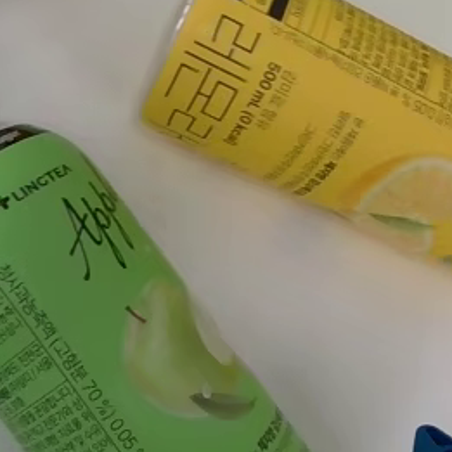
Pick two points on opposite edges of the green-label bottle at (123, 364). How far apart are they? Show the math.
Actual span: about 5.9 cm
Edge pixels: (19, 443), (199, 308)
Span in pixels = sqrt((199 - 19)^2 + (443 - 308)^2) = 225 px
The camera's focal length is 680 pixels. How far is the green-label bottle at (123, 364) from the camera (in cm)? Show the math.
Distance from the camera = focal length * actual span / span in pixels = 680 * 5.9 / 225 = 17.8 cm
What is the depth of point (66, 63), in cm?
24.7
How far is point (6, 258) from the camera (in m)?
0.16
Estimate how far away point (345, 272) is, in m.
0.26
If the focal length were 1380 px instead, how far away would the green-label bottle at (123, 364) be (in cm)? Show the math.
Distance from the camera = focal length * actual span / span in pixels = 1380 * 5.9 / 225 = 36.2 cm
